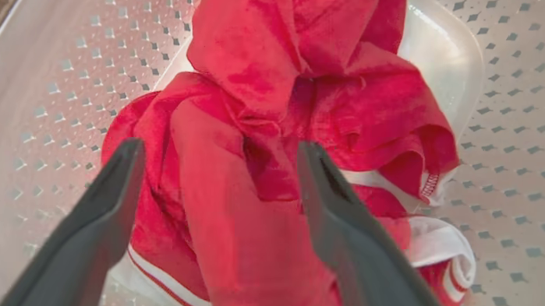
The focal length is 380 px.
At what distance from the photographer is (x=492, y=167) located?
0.246 m

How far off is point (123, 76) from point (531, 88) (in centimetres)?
23.6

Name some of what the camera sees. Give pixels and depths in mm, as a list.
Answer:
- clothing [296, 19]: 188 mm
- basket wall [46, 57]: 144 mm

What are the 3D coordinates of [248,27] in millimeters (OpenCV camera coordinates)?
(-10, -57, 170)

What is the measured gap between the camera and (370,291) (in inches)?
2.87

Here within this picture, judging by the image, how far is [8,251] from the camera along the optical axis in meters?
0.141

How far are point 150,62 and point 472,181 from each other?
20.9 cm

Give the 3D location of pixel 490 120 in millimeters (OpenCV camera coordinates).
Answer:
(140, -22, 268)

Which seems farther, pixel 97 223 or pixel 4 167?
pixel 4 167

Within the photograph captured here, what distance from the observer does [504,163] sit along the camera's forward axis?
239 millimetres

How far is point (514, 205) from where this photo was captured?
215mm

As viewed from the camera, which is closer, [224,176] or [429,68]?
[224,176]

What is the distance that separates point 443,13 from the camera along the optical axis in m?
0.274

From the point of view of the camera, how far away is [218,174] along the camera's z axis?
13.7 cm

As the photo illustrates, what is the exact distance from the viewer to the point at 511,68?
10.18 inches

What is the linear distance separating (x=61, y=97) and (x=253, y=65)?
0.296ft

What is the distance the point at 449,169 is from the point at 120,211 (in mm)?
233

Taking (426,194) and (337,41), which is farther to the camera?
(426,194)
